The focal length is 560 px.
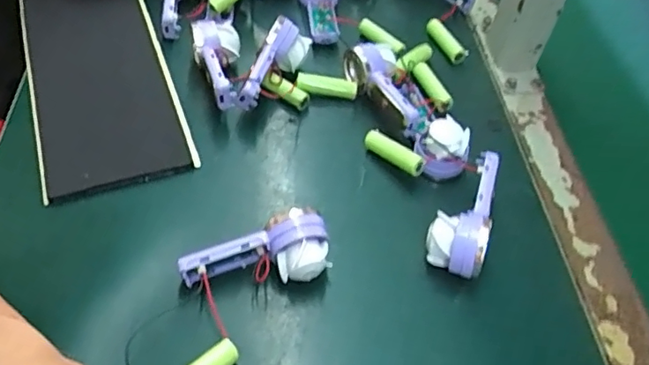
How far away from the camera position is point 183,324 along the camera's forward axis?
0.33m

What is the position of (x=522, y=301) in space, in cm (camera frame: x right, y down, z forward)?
(12.7, 7.6, 35.9)

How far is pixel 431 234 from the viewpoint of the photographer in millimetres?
357

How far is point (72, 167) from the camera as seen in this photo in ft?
1.94

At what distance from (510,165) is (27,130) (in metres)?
0.37

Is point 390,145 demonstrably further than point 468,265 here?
Yes

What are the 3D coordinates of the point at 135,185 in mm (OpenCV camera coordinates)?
(-134, 2, 396)

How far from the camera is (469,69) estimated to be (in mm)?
504

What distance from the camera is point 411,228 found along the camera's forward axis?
38.8 cm

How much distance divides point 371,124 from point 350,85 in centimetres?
4.5

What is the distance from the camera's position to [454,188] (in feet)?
1.35

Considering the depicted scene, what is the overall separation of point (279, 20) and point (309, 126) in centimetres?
8.9

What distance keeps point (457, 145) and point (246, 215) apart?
157mm

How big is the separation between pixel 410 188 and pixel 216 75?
17.0cm

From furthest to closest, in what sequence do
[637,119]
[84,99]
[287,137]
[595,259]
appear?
[637,119], [84,99], [287,137], [595,259]

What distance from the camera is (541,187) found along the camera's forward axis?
0.42 meters

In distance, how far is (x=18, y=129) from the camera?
426 mm

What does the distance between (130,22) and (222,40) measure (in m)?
0.12

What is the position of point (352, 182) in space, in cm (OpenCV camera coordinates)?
(2.1, 0.0, 41.5)

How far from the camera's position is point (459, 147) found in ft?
1.31

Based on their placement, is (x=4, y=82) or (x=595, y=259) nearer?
(x=595, y=259)

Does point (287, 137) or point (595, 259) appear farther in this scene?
point (287, 137)

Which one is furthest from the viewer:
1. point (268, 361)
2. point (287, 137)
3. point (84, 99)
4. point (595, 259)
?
point (84, 99)
